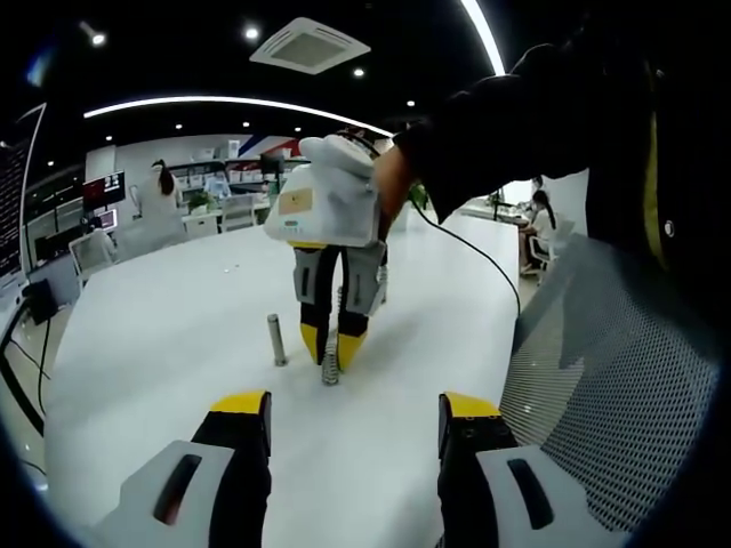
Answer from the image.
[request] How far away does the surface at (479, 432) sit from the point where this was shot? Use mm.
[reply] Estimated at 70 mm.
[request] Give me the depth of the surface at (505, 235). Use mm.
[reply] Maybe 1054 mm.
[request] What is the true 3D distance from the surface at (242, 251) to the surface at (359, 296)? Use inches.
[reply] roughly 24.2 in
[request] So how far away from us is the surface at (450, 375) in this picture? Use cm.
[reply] Its depth is about 22.9 cm.
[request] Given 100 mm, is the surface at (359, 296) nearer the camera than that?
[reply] No.
